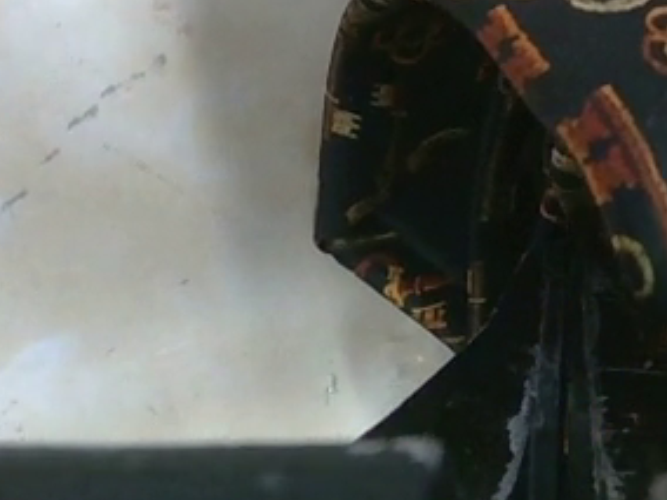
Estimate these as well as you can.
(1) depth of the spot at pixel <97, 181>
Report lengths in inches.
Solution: 5.1 inches
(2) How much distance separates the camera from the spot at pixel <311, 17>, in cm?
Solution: 12.9 centimeters
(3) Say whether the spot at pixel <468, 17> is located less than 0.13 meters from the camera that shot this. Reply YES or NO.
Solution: YES
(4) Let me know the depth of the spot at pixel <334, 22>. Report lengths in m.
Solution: 0.130 meters
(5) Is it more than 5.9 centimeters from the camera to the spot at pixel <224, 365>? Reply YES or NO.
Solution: YES
